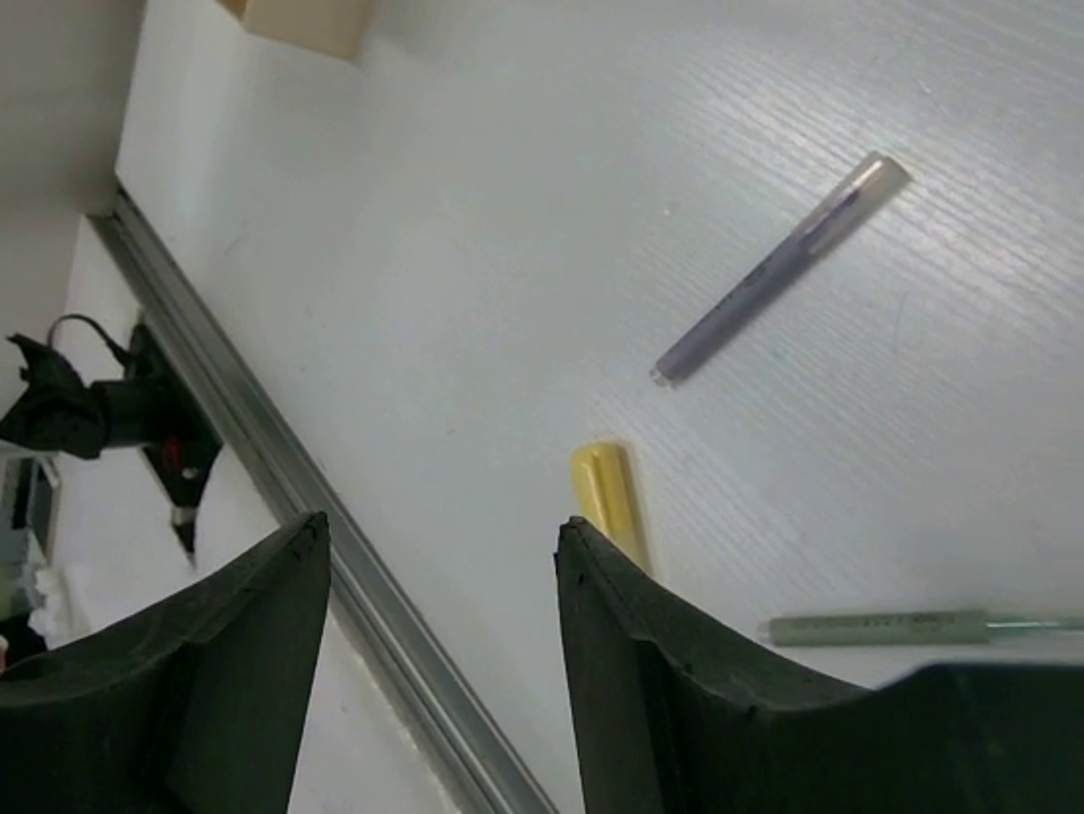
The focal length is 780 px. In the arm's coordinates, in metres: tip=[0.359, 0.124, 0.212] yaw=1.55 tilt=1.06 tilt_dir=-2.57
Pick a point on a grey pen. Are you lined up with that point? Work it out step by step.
Grey pen: at (876, 180)
Spot straight below the gripper: (829, 460)
Gap right in the image ≈ 0.014 m
Gap up in the image ≈ 0.100 m
Image right, in the arm's axes = (cos(yaw), sin(yaw)) = (cos(1.55), sin(1.55)) = (0.021, 1.000)
Image up, in the arm's axes = (-sin(yaw), cos(yaw)) = (-1.000, 0.021)
Move = gap right × image right + gap up × image up = 0.014 × (0.021, 1.000) + 0.100 × (-1.000, 0.021) = (-0.100, 0.016) m
Goal = tip + move = (0.359, 0.124) + (-0.100, 0.016) = (0.259, 0.140) m
Length of the move = √((-0.100)² + 0.016²) = 0.101 m
Lined up (within 0.02 m)? 0.101 ≥ 0.02, so no
